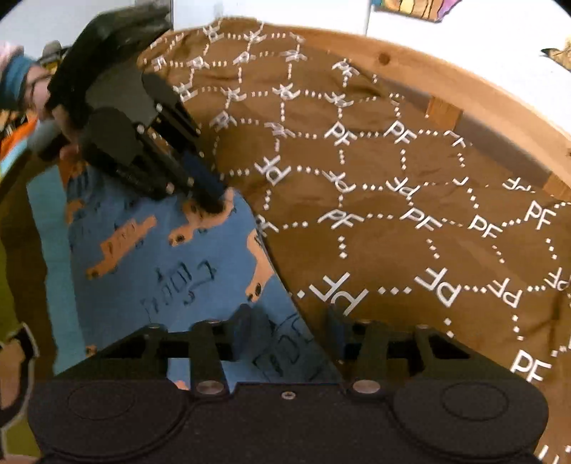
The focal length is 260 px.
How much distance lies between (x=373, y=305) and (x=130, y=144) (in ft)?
0.657

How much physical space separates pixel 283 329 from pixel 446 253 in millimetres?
137

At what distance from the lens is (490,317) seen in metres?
0.146

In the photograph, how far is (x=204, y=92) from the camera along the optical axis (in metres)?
0.312

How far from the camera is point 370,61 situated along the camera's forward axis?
1.019ft

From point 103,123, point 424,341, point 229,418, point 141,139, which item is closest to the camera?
point 229,418

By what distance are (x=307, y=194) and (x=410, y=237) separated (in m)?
0.106

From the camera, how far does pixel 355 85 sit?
304 millimetres

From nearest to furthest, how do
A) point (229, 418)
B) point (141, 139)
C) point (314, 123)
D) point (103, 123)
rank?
point (229, 418) < point (103, 123) < point (141, 139) < point (314, 123)

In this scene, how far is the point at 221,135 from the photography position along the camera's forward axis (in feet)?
0.923

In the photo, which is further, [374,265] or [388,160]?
[388,160]

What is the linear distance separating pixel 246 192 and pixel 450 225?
19.6 centimetres

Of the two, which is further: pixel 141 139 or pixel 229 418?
pixel 141 139

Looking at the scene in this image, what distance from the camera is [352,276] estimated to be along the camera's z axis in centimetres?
17.6

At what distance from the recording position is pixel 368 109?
0.291 meters

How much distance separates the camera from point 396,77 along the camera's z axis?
0.973 feet

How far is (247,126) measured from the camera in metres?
0.288

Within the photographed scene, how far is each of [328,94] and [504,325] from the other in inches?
12.82

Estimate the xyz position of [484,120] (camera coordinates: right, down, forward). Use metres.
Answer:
(0.241, -0.155, 0.235)

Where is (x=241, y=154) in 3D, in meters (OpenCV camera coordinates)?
(-0.050, -0.097, 0.269)

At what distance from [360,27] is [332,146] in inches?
11.19

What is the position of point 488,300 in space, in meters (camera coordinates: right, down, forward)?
(0.149, 0.040, 0.156)

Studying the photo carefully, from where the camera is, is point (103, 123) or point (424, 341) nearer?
point (424, 341)
